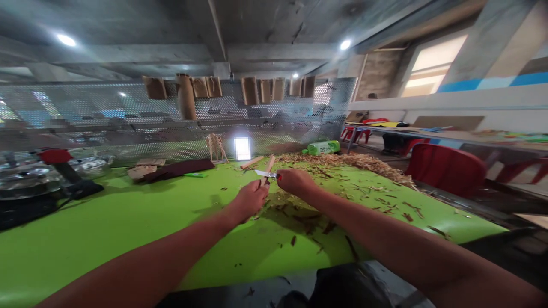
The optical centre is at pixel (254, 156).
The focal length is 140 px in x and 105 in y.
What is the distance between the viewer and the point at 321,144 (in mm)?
742

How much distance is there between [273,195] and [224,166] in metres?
0.345

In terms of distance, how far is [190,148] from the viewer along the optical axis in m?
1.304

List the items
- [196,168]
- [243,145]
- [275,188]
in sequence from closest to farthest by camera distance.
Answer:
[275,188]
[196,168]
[243,145]

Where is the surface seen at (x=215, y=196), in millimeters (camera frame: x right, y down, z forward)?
(-127, 173, 442)

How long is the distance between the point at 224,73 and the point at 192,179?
15.713 feet

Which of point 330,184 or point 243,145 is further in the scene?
point 243,145

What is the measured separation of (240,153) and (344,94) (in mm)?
675

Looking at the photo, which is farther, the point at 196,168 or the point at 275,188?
the point at 196,168

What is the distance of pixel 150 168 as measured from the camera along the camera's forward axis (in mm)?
665

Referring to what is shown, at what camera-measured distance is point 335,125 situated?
77.3 cm

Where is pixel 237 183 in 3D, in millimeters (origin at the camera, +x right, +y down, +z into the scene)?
(-64, 139, 516)

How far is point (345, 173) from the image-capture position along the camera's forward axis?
55.6 centimetres

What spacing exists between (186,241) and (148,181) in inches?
17.67

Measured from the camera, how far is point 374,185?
45.4 centimetres

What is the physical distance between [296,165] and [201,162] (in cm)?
49.5

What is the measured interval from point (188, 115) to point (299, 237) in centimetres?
66.7

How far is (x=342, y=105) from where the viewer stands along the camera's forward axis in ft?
2.366

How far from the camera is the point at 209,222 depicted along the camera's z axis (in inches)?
9.61

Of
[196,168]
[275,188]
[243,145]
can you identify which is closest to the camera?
[275,188]

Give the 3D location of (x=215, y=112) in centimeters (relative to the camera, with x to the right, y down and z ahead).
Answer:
(-171.3, -255.3, 601.0)

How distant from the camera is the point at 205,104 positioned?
6033mm
